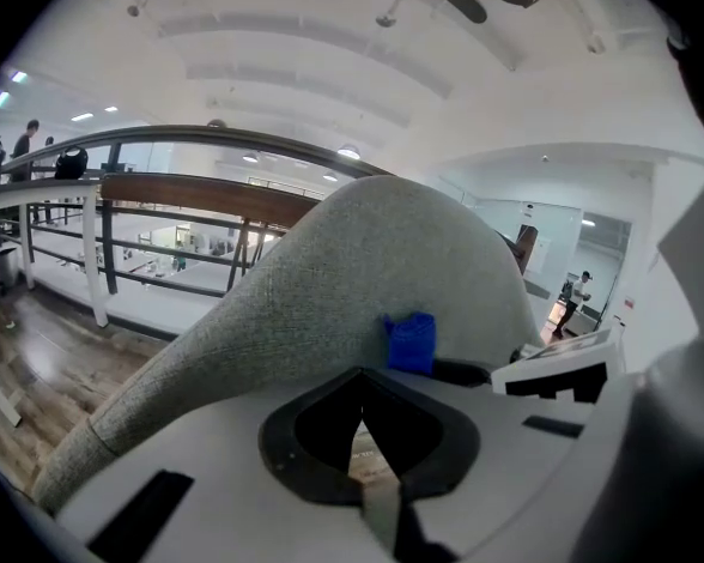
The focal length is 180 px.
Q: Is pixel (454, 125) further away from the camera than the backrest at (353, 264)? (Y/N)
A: Y
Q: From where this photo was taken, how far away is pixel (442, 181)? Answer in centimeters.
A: Approximately 350.9 cm
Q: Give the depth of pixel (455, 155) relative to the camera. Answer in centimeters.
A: Approximately 223.8 cm
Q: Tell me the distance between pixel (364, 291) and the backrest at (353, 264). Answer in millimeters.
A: Approximately 25 mm
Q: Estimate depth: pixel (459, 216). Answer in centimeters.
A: Approximately 18.4 cm
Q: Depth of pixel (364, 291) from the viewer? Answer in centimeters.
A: Approximately 14.7 cm
